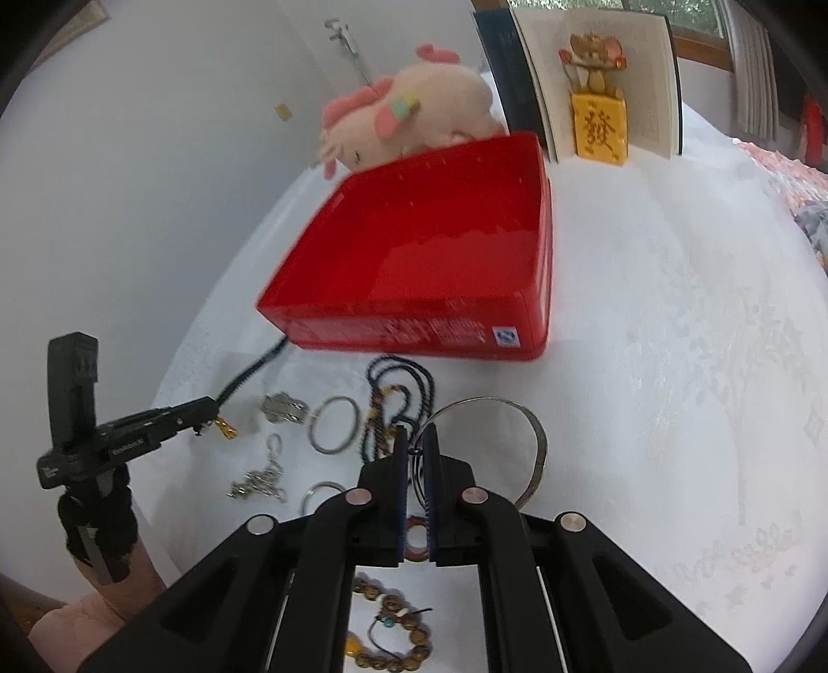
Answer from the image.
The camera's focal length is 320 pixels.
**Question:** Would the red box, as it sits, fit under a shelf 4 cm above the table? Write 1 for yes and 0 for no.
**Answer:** 0

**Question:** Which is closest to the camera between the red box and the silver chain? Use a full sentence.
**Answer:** Looking at the red box and the silver chain, the camera sits closer to the silver chain.

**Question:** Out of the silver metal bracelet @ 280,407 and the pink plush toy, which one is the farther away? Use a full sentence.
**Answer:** Checking the silver metal bracelet @ 280,407 against the pink plush toy, the farther from the camera turns out to be the pink plush toy.

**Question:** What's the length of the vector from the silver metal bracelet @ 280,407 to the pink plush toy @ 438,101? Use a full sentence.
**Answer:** The distance of the silver metal bracelet @ 280,407 from the pink plush toy @ 438,101 is about 45.0 cm.

